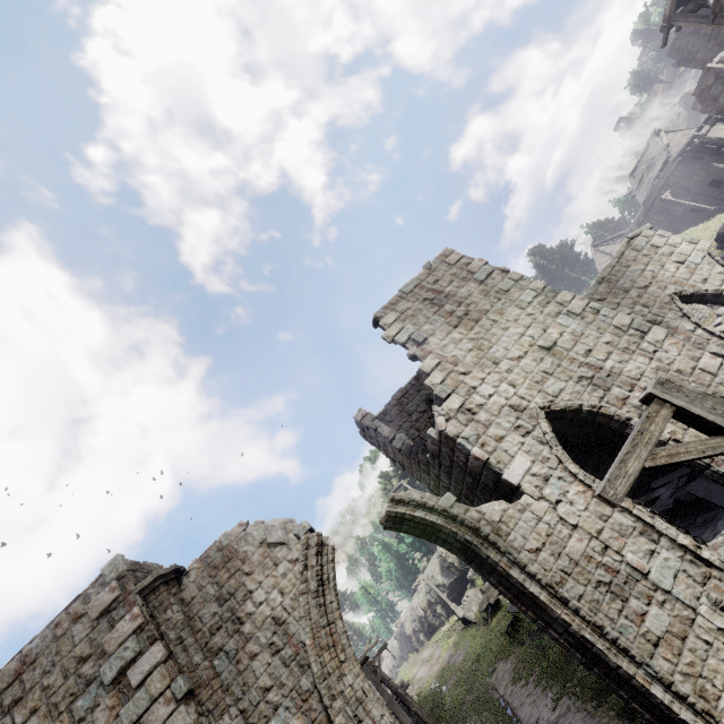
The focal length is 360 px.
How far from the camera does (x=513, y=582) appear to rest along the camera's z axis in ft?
23.0

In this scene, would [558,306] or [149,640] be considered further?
[558,306]

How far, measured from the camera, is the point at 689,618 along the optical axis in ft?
20.8

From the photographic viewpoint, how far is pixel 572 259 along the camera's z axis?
188 ft

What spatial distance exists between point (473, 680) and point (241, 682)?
57.2 ft

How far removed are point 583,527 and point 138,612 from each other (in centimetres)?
921

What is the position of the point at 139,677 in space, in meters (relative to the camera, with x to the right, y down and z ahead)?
(-4.13, 5.85, 6.72)

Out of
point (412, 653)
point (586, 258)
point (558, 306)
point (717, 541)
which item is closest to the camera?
point (717, 541)

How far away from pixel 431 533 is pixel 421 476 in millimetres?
5650

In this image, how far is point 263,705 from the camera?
6562 millimetres

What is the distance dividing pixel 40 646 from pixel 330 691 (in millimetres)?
6087

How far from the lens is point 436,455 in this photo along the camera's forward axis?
10641mm

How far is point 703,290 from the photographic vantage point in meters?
11.5

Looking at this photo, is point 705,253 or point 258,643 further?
point 705,253

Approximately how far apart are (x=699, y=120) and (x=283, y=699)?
10245cm

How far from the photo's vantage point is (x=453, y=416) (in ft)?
30.3

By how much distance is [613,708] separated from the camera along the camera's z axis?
8531 mm

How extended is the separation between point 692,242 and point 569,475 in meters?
10.9

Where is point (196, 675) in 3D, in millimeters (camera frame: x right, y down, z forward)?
(-3122, 5914, 6820)

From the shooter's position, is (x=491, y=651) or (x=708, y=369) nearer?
(x=708, y=369)

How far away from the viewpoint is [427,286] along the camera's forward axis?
1212cm

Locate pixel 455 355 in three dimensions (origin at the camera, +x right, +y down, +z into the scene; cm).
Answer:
(266, -18, 1031)

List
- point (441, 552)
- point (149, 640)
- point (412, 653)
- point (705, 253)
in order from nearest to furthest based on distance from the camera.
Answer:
1. point (149, 640)
2. point (705, 253)
3. point (441, 552)
4. point (412, 653)
